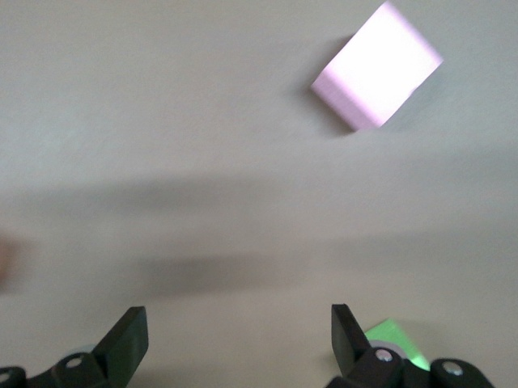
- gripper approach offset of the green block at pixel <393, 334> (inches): 5
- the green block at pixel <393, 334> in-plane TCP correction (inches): 5 to the right; 3 down
